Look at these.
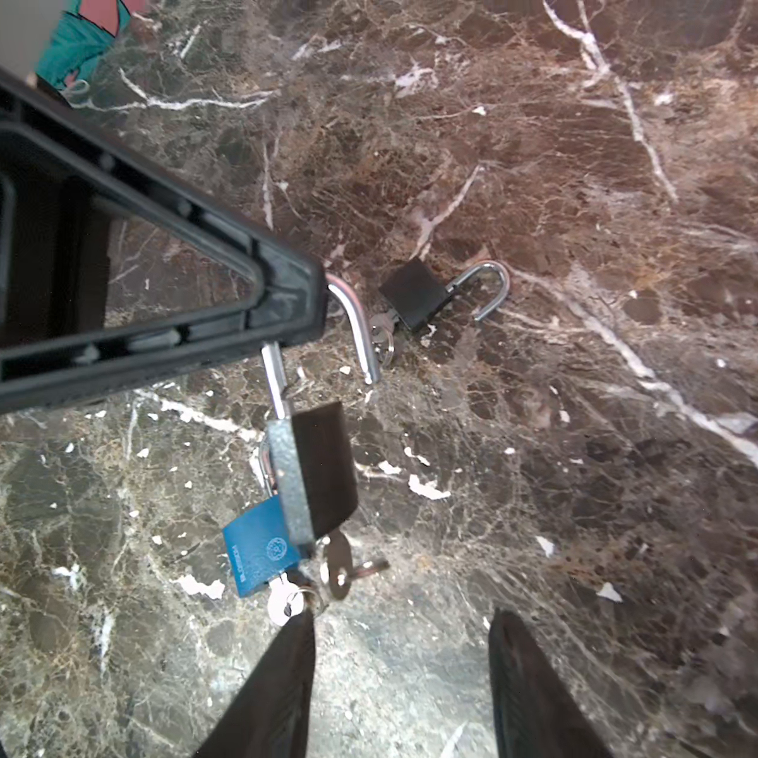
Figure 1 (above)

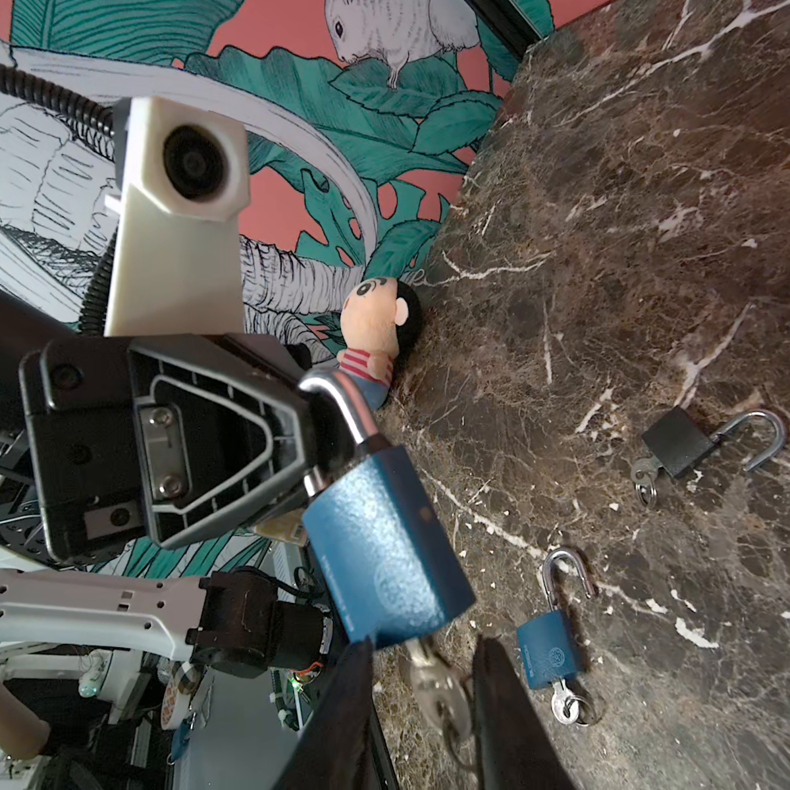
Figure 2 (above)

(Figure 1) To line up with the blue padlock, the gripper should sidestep left.
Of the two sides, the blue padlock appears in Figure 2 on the right.
